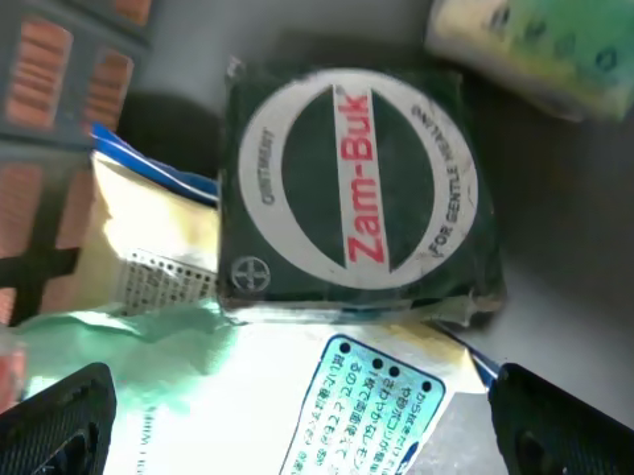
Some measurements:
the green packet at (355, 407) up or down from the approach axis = down
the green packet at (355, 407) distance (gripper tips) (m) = 0.032
